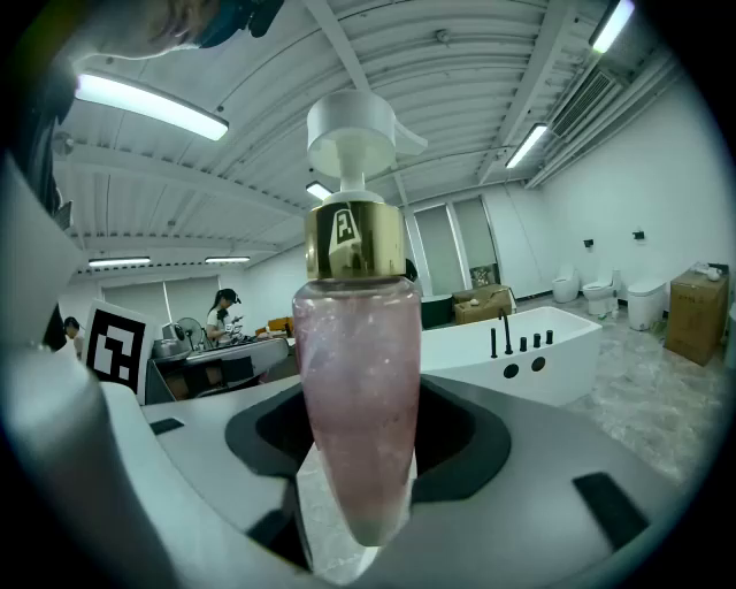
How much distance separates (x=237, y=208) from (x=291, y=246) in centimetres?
219.1

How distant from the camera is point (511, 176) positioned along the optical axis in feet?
8.470

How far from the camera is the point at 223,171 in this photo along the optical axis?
1395 millimetres

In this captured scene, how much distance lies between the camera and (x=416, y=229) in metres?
3.686

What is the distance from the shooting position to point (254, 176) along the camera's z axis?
5.553ft

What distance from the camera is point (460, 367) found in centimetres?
93.8

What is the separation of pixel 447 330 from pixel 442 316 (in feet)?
5.752

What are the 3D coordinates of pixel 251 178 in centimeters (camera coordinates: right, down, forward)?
(-146.4, -141.1, 171.2)

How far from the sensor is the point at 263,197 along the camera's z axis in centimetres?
207.9

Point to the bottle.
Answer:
[351,391]

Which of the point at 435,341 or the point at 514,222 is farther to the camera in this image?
the point at 514,222

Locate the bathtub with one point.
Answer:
(542, 361)

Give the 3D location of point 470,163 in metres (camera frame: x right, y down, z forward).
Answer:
(1.824, -2.250, 2.391)

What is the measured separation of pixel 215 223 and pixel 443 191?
4371 mm

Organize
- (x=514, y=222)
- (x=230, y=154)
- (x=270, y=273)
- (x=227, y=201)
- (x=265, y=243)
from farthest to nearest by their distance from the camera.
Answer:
(x=270, y=273), (x=265, y=243), (x=514, y=222), (x=227, y=201), (x=230, y=154)

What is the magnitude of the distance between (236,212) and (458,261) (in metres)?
4.363

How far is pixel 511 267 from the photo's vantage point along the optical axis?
3.089 m

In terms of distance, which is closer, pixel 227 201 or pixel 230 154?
pixel 230 154

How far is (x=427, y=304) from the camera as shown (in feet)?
10.247
